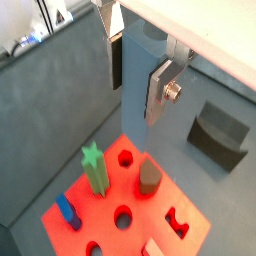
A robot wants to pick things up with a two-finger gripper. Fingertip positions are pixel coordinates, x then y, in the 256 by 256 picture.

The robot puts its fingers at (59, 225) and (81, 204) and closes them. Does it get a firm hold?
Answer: Yes

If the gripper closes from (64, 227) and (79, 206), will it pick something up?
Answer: Yes

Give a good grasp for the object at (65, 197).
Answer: [[61, 224], [79, 204]]

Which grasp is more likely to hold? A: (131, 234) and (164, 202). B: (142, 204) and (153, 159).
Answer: B

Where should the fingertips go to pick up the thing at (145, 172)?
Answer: [[132, 177], [165, 188]]

